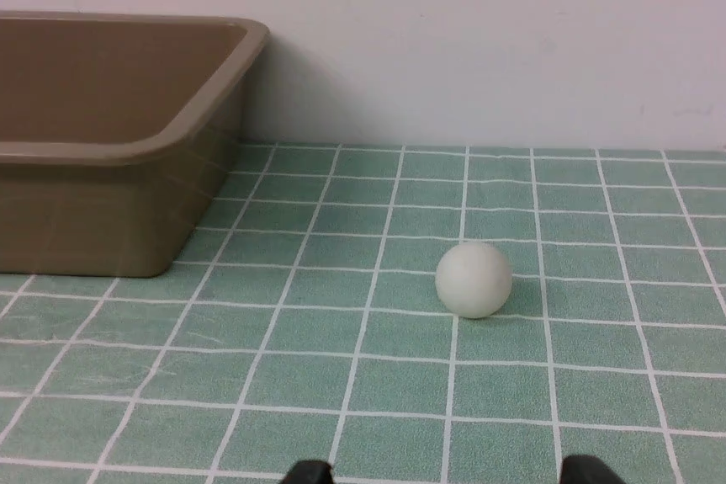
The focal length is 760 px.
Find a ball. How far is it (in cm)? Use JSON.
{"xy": [473, 279], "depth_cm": 38.9}
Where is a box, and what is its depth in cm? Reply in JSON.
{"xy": [36, 151], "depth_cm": 36.5}
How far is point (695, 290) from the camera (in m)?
0.424
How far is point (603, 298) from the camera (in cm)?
41.8
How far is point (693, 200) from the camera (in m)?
0.505
